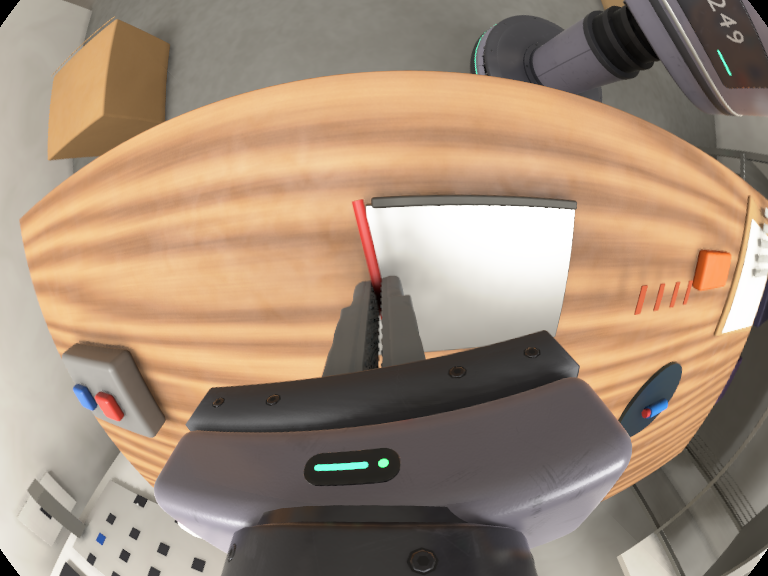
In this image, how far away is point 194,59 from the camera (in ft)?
2.15

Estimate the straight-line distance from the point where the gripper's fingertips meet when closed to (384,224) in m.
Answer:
0.05

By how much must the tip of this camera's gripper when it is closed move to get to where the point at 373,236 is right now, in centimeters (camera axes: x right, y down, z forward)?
(-0.6, -4.3, 1.8)

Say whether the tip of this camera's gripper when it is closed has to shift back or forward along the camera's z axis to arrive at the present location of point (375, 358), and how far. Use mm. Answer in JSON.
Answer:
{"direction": "back", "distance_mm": 57}

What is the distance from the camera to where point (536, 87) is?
165 millimetres

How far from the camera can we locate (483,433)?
0.05 m

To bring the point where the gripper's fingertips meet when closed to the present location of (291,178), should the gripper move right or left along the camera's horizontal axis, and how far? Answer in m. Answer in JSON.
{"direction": "left", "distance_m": 0.068}

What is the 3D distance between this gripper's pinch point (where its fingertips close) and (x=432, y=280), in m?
0.05

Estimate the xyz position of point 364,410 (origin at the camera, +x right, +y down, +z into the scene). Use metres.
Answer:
(-0.005, 0.029, 0.061)

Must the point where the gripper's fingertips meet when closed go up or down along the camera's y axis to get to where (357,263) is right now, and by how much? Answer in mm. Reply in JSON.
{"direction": "up", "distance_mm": 24}

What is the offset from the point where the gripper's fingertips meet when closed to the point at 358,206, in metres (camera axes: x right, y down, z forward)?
(-0.013, -0.052, -0.028)

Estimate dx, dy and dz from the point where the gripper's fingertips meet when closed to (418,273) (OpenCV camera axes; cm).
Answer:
(2.9, -1.6, 2.9)

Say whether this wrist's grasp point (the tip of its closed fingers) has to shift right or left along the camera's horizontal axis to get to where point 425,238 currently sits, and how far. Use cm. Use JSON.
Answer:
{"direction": "right", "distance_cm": 3.3}

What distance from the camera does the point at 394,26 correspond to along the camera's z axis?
0.67m

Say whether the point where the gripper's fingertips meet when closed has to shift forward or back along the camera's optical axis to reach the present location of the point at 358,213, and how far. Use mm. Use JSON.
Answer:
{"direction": "back", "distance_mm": 26}

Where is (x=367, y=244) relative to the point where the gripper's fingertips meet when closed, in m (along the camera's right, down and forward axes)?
(-0.008, -0.031, -0.019)

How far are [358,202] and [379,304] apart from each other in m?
0.07

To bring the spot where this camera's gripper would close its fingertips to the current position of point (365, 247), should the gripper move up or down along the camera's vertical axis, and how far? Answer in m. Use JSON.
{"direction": "up", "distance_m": 0.029}
